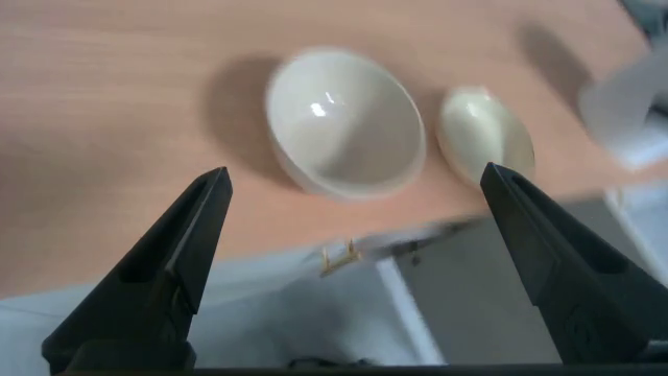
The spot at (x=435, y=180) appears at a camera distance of 40.0 centimeters.
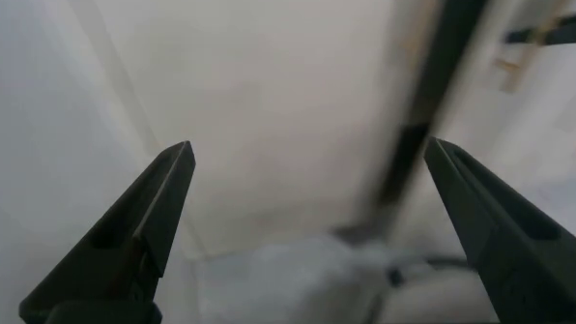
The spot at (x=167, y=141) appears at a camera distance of 53.8 centimeters.
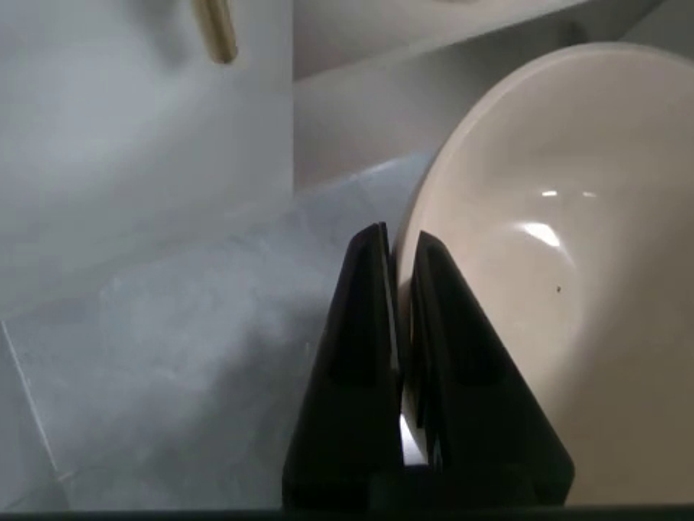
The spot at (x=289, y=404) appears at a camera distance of 71.4 centimeters.
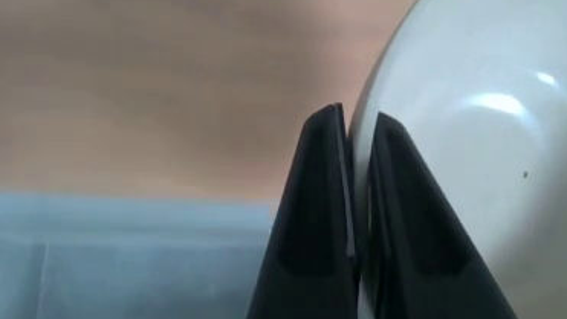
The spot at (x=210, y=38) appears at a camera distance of 31.4 centimeters.
